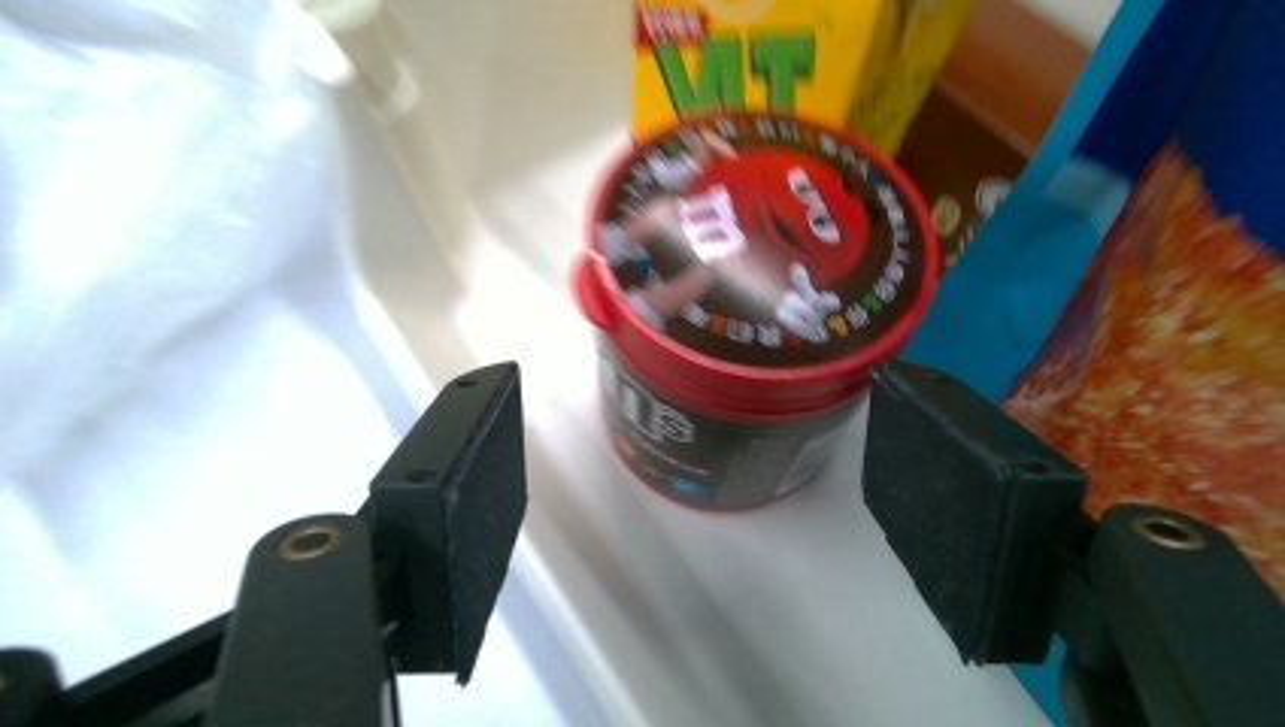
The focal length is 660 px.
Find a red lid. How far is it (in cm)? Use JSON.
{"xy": [756, 277], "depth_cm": 11.4}
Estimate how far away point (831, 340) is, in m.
0.109
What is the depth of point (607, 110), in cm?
22.0
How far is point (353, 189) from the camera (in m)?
0.151
